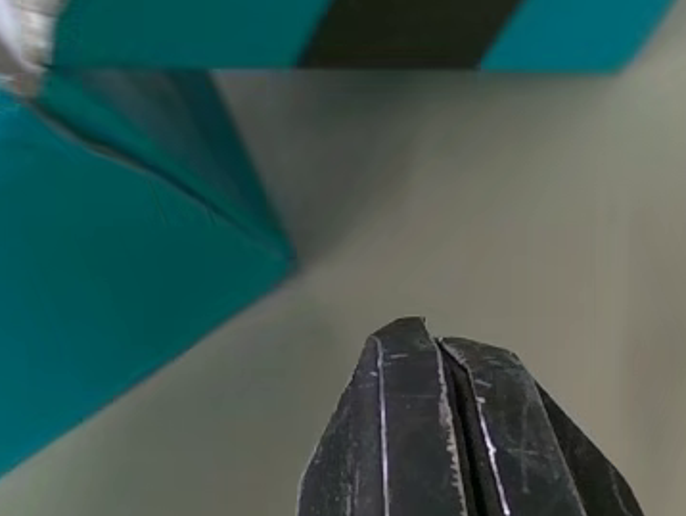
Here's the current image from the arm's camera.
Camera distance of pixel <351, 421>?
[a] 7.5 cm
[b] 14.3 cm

a

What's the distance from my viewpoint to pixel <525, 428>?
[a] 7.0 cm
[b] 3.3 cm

a

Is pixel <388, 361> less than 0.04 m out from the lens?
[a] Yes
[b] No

b

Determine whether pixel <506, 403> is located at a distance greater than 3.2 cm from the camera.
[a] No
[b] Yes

b

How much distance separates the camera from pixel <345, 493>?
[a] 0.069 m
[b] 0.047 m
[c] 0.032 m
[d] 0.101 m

a

